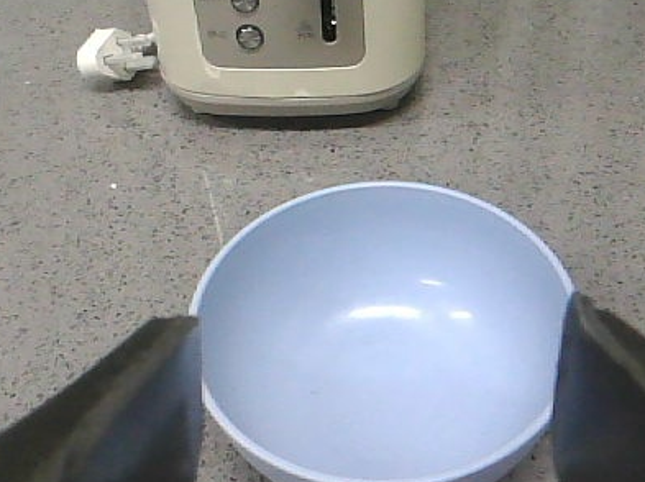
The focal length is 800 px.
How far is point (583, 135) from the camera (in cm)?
44.3
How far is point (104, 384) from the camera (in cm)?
9.0
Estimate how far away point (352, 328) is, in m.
0.334
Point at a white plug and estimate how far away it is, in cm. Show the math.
Position in the image: (110, 54)
Opposite edges: (117, 30), (117, 79)
Span in the image = 79 - 30 = 49 px
True span ~ 2.9 cm
Distance from the camera = focal length * true span / span in the image = 800 * 2.9 / 49 = 47.3 cm
